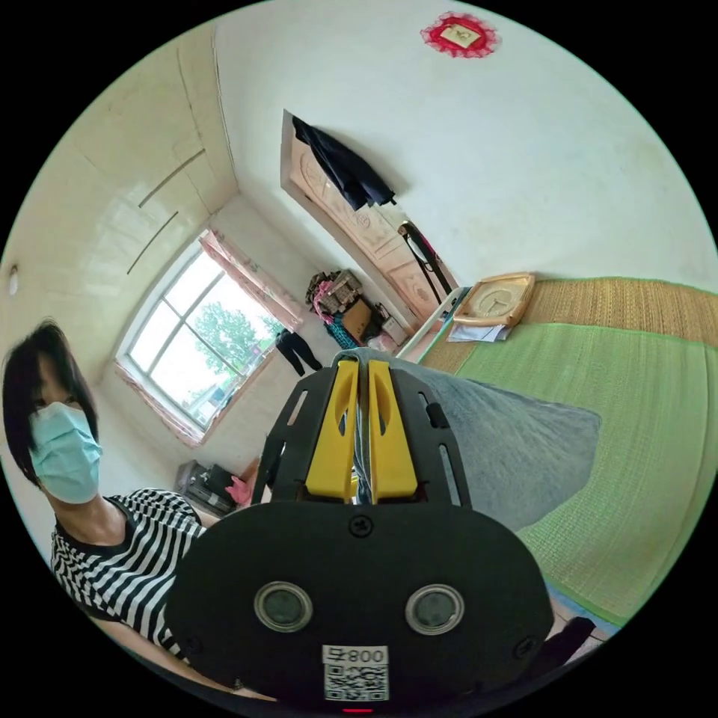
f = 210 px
I'd like to know the distance between the spot at pixel column 254, row 467 and the spot at pixel column 454, row 206.
(A) 2052mm
(B) 7323mm
(C) 1086mm
(D) 3876mm
Answer: D
Guess how far the spot at pixel column 175, row 323 is from the lens.
(A) 1631mm
(B) 2377mm
Answer: B
Is the spot at pixel column 197, row 504 further away from the camera than the spot at pixel column 459, row 227?
(A) Yes
(B) No
Answer: A
Compute the depth of the spot at pixel column 454, row 206 in camera coordinates.
(A) 425mm
(B) 825mm
Answer: B
Nearer to camera: the spot at pixel column 484, row 200, or the spot at pixel column 464, row 231?
(A) the spot at pixel column 484, row 200
(B) the spot at pixel column 464, row 231
Answer: A
Estimate the camera's range to the spot at pixel column 254, row 467.
(A) 570mm
(B) 2893mm
(C) 1684mm
(D) 980mm
Answer: B
